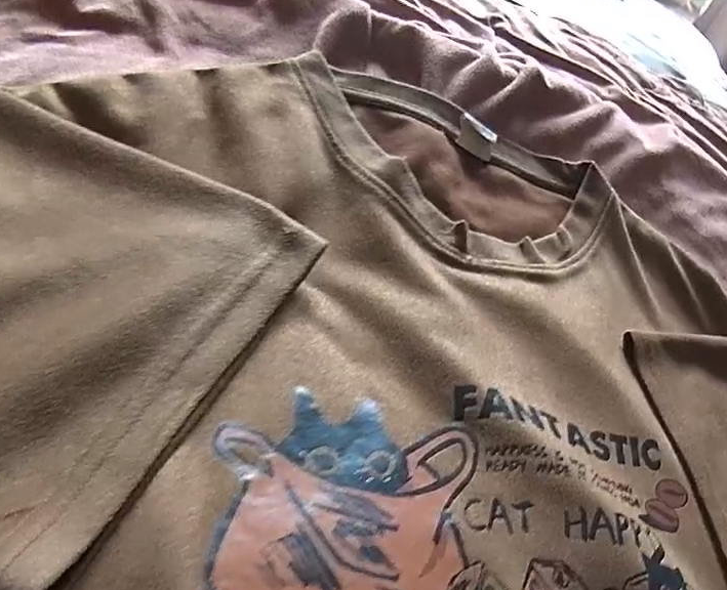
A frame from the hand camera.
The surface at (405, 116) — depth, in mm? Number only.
343
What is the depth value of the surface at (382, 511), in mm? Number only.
193
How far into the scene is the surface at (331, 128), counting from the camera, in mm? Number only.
317
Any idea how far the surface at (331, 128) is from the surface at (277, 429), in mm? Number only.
174
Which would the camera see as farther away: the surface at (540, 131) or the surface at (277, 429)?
surface at (540, 131)
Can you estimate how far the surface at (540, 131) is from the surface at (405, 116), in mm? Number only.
107
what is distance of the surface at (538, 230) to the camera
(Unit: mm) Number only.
350
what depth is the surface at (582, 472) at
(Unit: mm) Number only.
232
